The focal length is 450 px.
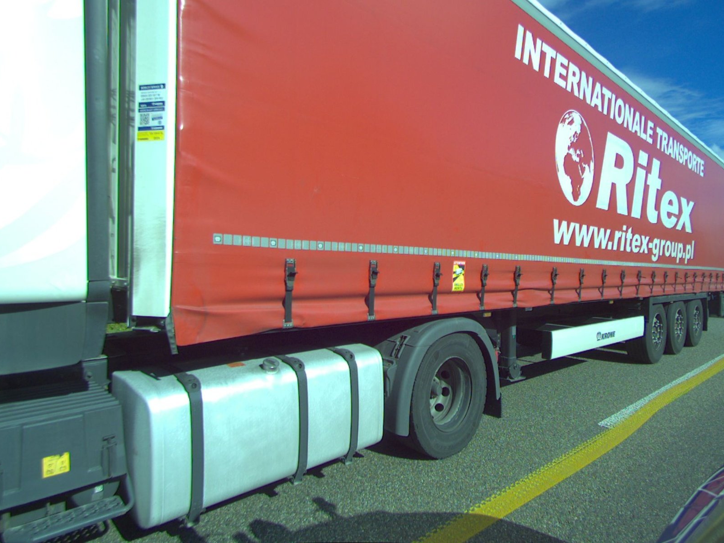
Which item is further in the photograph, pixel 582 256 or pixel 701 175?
pixel 701 175

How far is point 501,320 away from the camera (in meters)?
5.01

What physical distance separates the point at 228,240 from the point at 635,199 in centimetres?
591

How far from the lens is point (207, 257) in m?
2.21

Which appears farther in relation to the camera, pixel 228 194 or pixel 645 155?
pixel 645 155

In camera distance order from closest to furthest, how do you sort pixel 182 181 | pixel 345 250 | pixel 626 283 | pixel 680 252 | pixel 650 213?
pixel 182 181 → pixel 345 250 → pixel 626 283 → pixel 650 213 → pixel 680 252

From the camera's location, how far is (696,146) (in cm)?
846

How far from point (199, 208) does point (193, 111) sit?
541 mm

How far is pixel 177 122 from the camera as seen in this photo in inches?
86.5

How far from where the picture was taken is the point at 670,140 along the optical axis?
7.34 m

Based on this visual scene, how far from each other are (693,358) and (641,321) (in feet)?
5.92

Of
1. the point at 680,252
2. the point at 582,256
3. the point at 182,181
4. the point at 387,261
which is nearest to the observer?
the point at 182,181

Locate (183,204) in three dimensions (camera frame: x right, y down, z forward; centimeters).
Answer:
(-89, -32, 219)

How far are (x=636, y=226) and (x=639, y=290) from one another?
0.87 meters

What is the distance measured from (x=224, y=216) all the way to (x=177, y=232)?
45 centimetres

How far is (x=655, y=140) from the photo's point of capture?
711cm

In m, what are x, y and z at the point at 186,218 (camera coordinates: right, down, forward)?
(-1.00, -0.29, 2.52)

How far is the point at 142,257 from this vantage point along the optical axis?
2.05m

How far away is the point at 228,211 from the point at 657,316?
24.4ft

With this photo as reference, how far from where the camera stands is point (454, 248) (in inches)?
147

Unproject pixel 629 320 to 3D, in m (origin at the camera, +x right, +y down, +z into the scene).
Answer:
(3.74, 0.66, 6.41)

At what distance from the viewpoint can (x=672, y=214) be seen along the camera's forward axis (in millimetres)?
7464

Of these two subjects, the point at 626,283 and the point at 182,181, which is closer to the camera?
the point at 182,181
